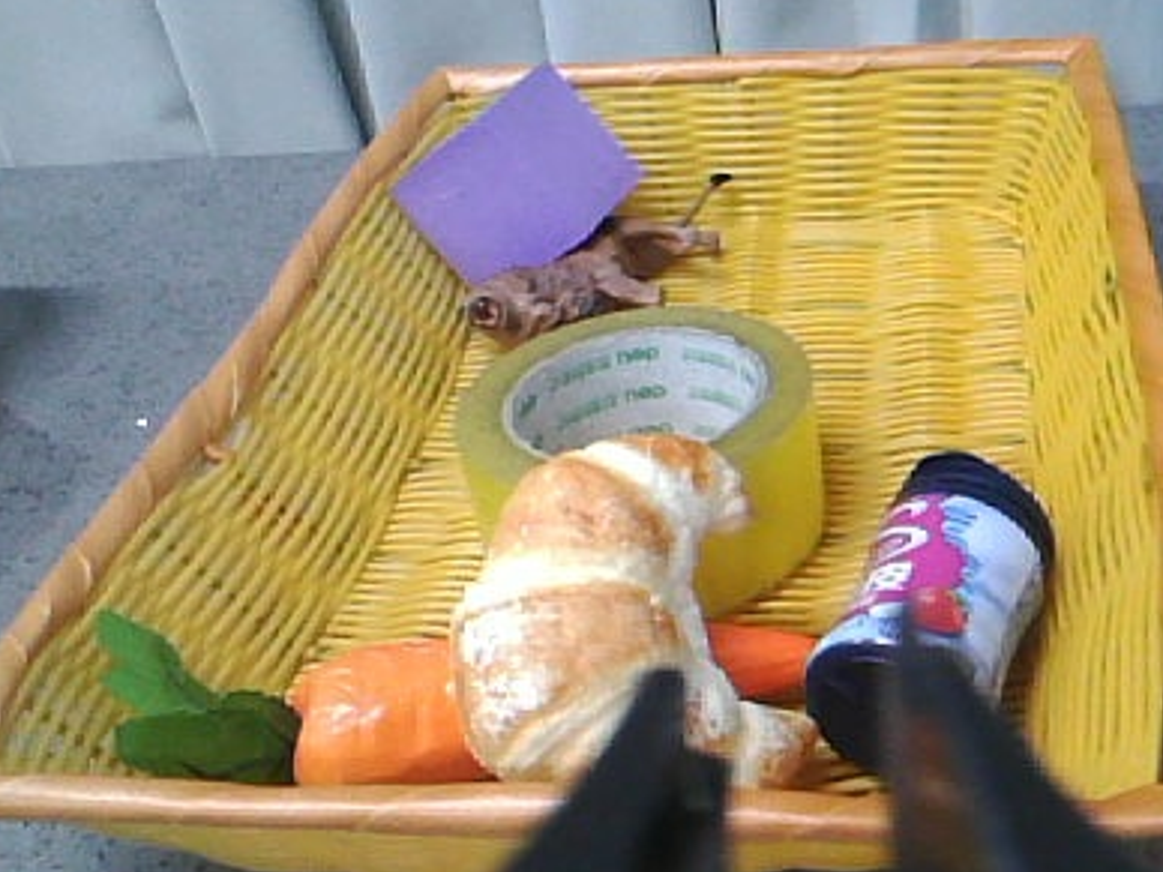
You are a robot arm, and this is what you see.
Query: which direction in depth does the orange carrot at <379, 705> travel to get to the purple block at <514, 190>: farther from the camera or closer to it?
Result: Farther.
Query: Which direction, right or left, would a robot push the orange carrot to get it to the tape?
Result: Right.
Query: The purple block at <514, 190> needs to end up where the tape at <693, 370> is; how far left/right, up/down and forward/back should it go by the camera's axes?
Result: 7.0 centimetres to the right, then 6.7 centimetres down, then 6.3 centimetres back.
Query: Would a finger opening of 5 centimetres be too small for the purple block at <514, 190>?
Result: Yes.
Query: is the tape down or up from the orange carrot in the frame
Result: Up.
